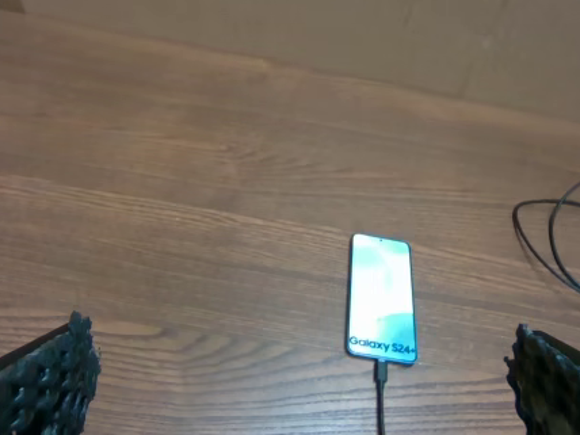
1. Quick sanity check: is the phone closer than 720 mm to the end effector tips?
yes
